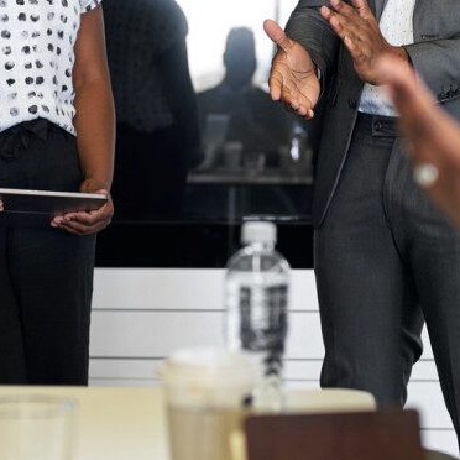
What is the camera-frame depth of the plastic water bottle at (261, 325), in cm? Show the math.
Edges: (257, 218), (257, 407)
Actual size across the line of sight ≈ 21.0 cm
Size in the image = 407 - 218 = 189 px
Focal length ≈ 1700 px
Depth = focal length · actual size / size in the image = 1700 · 21.0 / 189 = 188.9 cm
